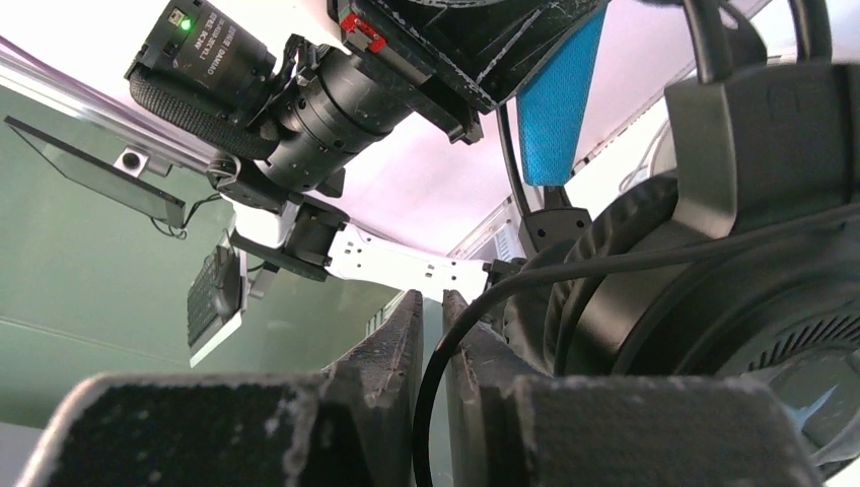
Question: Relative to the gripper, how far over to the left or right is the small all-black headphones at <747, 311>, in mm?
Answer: right by 72mm

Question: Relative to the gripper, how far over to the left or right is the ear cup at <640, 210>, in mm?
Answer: right by 56mm

